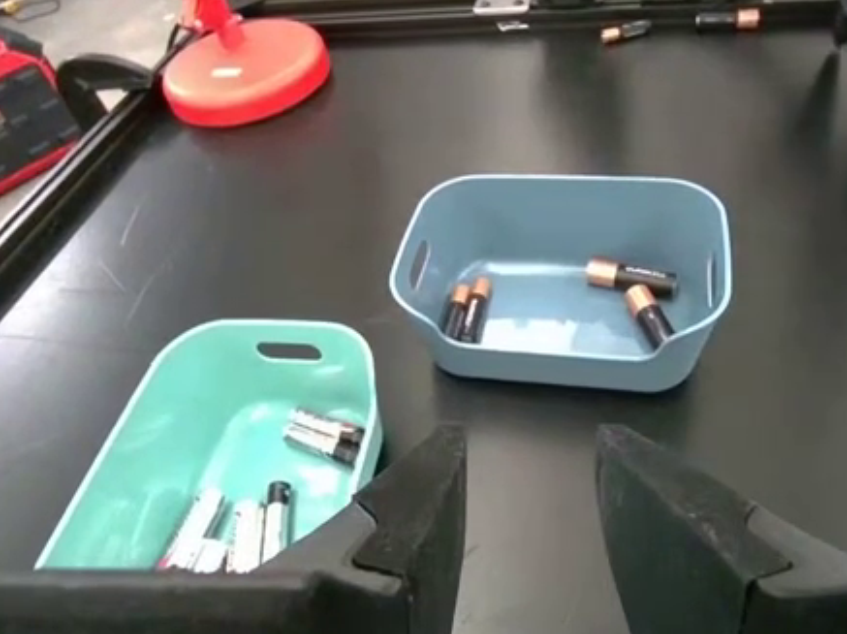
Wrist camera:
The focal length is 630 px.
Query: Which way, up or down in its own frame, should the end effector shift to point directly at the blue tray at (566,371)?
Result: down
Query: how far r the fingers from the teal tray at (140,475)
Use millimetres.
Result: 234
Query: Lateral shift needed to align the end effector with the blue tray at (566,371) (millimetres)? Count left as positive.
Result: -34
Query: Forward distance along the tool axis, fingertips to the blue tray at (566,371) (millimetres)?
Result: 186
